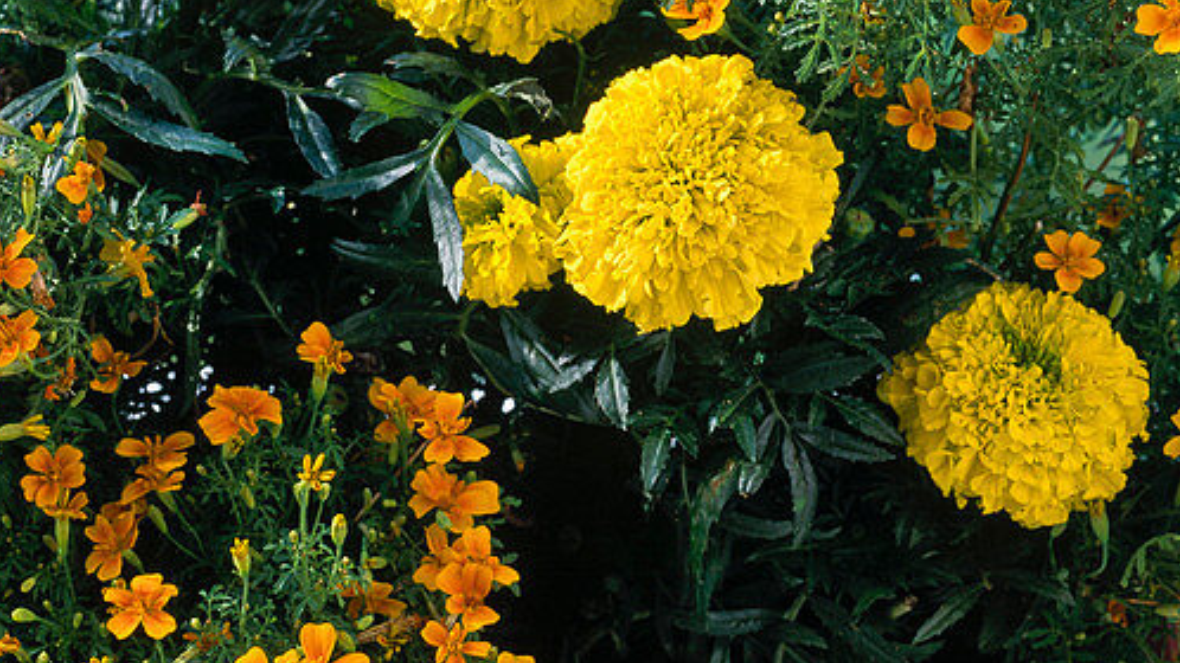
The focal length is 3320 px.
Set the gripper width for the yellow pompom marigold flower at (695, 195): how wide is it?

0.070 metres

